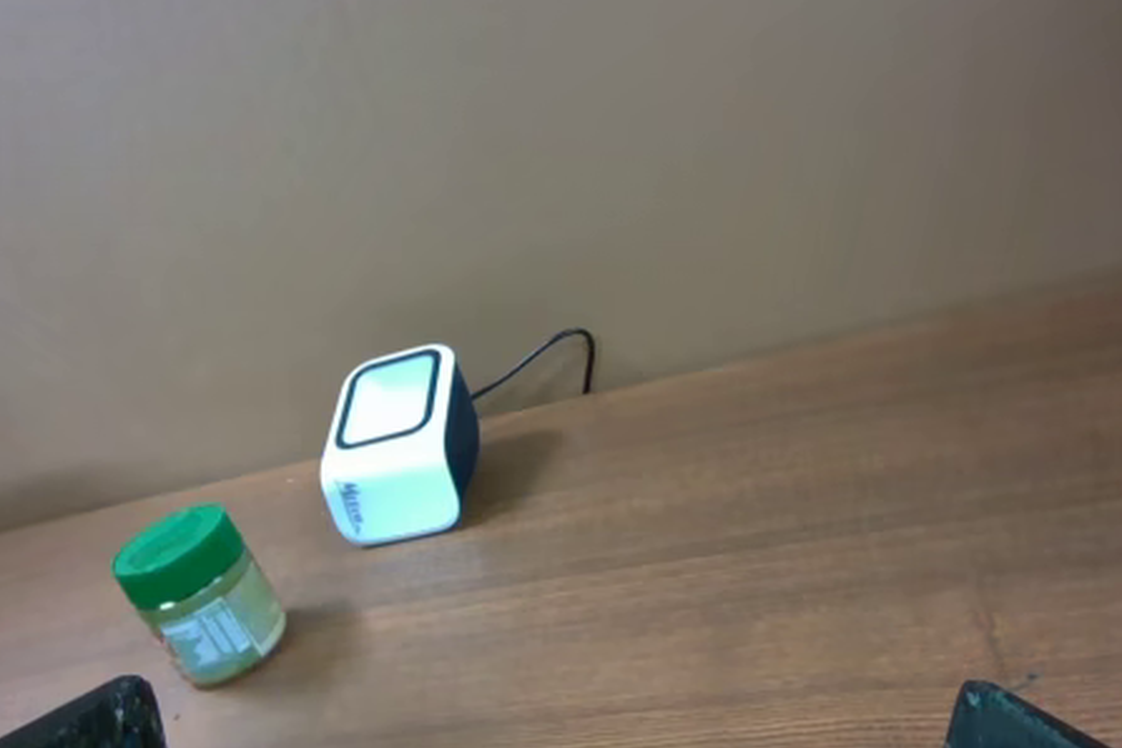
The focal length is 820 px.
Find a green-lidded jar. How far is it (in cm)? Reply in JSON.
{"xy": [192, 581], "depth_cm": 42.8}
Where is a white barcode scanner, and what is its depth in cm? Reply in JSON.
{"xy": [402, 435], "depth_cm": 52.1}
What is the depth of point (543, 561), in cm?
46.2
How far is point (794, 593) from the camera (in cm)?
37.3
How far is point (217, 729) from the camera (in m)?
0.42
